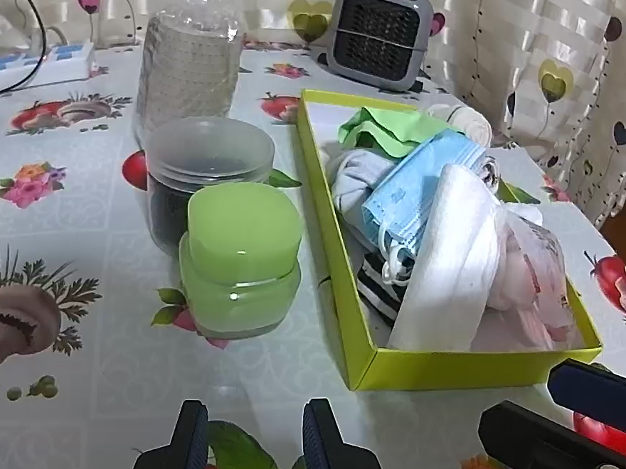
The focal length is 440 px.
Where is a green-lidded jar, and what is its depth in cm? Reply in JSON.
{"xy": [238, 249], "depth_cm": 17.2}
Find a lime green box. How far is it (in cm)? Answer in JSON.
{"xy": [373, 368], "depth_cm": 18.7}
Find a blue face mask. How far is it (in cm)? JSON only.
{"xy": [396, 210], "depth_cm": 20.8}
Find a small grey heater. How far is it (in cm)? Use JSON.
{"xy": [380, 21], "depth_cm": 42.5}
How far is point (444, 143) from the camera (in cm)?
21.6
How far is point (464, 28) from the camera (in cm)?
53.7
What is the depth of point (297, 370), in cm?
20.8
